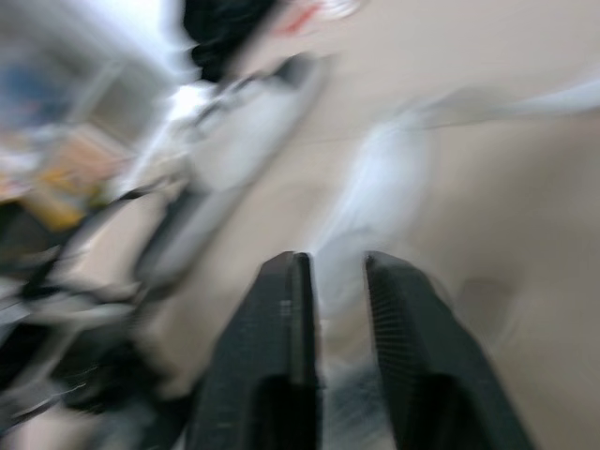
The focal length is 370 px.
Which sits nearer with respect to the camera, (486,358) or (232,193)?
(486,358)

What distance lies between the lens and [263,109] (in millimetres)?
321

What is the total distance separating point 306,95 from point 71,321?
0.254m

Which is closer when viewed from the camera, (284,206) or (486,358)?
(486,358)

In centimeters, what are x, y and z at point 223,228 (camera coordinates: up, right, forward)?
(-0.1, -6.6, 31.5)

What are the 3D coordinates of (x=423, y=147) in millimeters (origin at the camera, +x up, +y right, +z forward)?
(43, 67, 199)

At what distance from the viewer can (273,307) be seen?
0.067 metres

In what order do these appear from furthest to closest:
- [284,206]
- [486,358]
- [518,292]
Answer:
[284,206], [518,292], [486,358]

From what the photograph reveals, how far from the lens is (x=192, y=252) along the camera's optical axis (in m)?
0.320

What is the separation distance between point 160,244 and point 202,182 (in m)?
0.065

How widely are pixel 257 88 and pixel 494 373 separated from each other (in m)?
0.329

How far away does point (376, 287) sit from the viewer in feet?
0.277

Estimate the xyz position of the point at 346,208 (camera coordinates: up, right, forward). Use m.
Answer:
(0.011, 0.027, 0.217)

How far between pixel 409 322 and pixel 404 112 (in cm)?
18.7

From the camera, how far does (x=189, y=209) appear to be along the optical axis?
31.5 centimetres

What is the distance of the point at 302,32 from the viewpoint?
46.4 centimetres

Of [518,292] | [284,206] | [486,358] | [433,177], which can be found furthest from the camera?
[284,206]

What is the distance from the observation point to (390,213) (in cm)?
18.9

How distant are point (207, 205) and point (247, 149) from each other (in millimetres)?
60

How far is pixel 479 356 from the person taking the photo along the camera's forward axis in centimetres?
6.2

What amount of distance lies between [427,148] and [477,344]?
151 millimetres

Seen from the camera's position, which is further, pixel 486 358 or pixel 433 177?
pixel 433 177

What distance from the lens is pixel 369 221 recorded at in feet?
0.644
